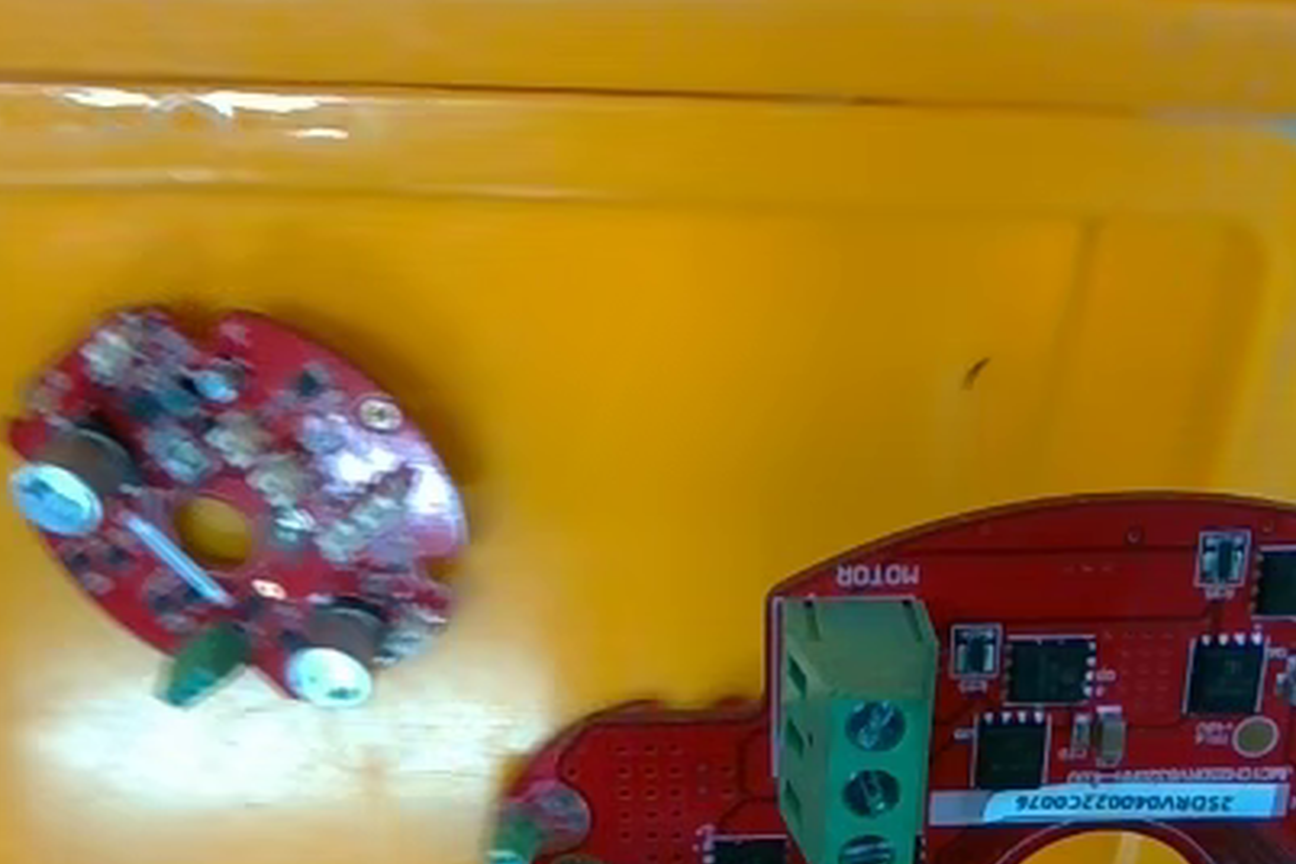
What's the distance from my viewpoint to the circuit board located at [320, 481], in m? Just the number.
0.253
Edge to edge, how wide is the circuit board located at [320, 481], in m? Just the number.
0.089
